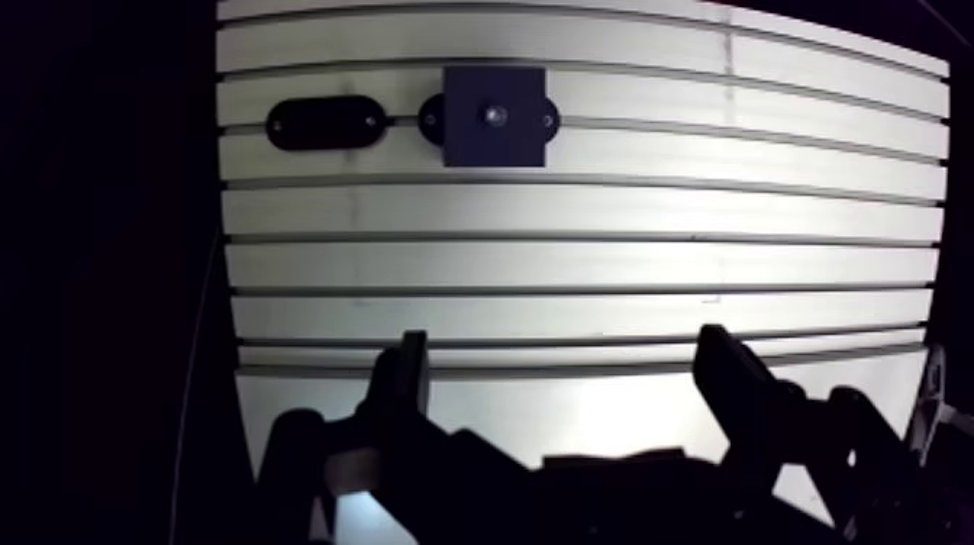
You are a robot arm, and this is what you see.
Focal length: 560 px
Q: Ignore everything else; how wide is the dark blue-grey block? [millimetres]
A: 71
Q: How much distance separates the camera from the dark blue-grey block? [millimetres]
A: 395
